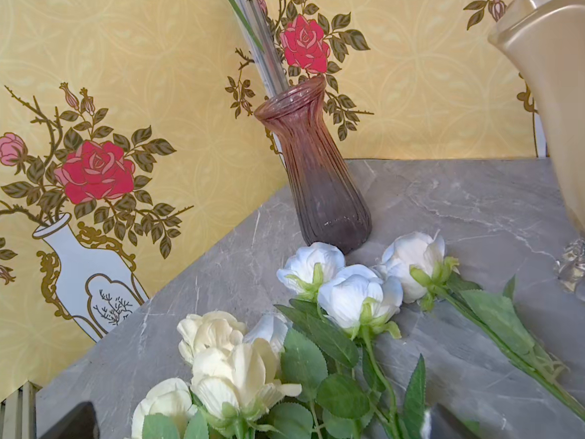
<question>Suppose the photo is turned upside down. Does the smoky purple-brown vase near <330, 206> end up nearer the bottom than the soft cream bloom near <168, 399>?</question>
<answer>yes</answer>
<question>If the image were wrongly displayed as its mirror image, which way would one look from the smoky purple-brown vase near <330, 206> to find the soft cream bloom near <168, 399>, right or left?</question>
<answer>right</answer>
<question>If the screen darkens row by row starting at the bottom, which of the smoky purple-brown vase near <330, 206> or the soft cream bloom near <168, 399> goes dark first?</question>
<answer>the soft cream bloom</answer>
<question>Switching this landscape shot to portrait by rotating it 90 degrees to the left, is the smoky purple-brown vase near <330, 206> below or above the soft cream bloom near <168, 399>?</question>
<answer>above</answer>
